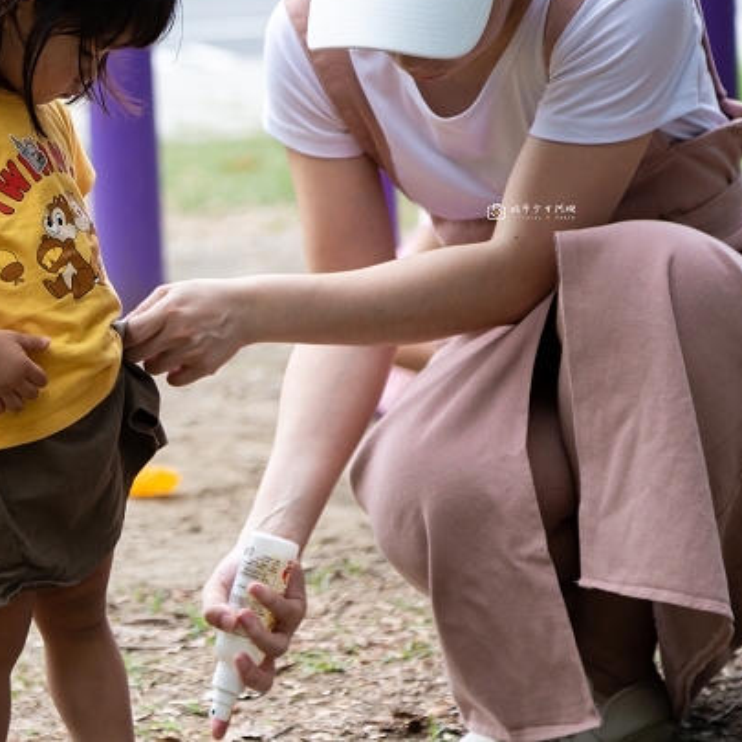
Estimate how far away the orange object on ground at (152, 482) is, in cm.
641.7
